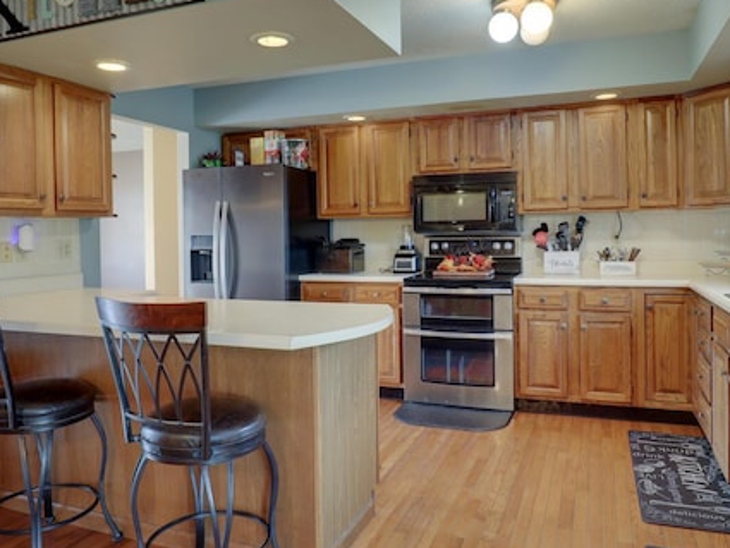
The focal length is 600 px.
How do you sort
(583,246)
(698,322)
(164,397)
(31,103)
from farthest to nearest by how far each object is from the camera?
1. (583,246)
2. (698,322)
3. (31,103)
4. (164,397)

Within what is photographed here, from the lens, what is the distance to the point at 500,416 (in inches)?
160

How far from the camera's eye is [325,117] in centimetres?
461

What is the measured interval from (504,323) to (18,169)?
3085mm

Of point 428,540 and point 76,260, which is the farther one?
point 76,260

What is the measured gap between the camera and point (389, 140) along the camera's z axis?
469 centimetres

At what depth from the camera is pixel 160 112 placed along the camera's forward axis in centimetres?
446

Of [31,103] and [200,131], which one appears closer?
[31,103]

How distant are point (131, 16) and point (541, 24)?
1888 mm

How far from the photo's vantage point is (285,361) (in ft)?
6.99

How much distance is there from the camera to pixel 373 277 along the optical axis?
453 centimetres

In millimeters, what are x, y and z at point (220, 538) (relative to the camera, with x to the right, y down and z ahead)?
(-489, 887, 2024)

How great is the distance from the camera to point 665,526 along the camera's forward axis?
8.44ft

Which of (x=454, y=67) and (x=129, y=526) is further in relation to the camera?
(x=454, y=67)

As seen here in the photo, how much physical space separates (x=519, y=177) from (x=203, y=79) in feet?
7.78

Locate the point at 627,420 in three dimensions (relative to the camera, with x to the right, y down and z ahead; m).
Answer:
(1.73, 0.96, 4.06)

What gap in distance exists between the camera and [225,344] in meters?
1.92

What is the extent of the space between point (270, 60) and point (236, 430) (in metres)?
1.85

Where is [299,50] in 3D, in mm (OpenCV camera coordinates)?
(-310, -1051, 2747)

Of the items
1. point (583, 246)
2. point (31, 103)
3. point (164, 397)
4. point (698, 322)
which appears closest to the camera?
point (164, 397)

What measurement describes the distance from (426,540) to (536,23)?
239cm

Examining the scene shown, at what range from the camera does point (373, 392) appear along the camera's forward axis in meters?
2.64

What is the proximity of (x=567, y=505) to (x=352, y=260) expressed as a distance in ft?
8.38
